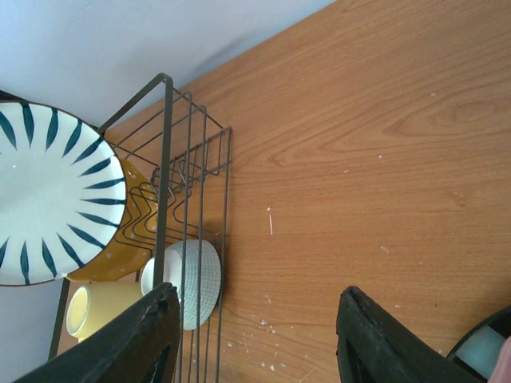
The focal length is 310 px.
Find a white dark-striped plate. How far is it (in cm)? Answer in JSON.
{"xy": [62, 187], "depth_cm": 37.2}
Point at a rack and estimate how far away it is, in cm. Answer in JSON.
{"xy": [180, 147], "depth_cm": 54.9}
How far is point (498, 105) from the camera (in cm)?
23.6
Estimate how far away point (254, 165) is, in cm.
40.5
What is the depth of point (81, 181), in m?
0.377
